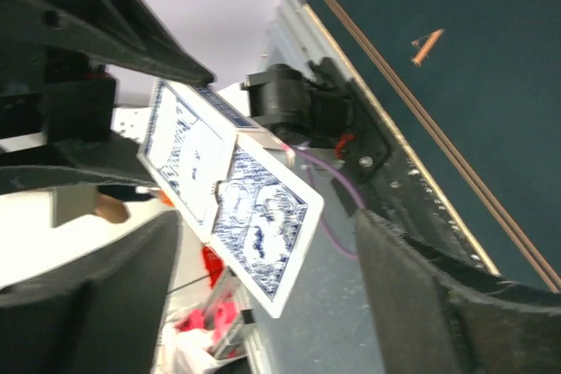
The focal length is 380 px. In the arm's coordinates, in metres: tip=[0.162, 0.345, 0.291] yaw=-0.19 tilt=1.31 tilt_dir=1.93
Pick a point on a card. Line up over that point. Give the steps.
Card: pixel (266, 225)
Going straight down, the gripper lands at: (283, 237)
Error right in the picture ≈ -0.008 m
Error up in the picture ≈ 0.005 m
Picture right, in the arm's axes = (cos(yaw), sin(yaw)) = (cos(-0.19), sin(-0.19)) = (0.982, -0.189)
Picture up, in the arm's axes = (-sin(yaw), cos(yaw)) = (0.189, 0.982)
Move = error right * picture right + error up * picture up = -0.008 * (0.982, -0.189) + 0.005 * (0.189, 0.982) = (-0.007, 0.006) m
Goal = tip + move = (0.162, 0.345) + (-0.007, 0.006) = (0.155, 0.351) m
Distance to move = sqrt((-0.007)^2 + 0.006^2) = 0.009 m
Already lined up (within 0.02 m)? 0.009 < 0.02, so yes
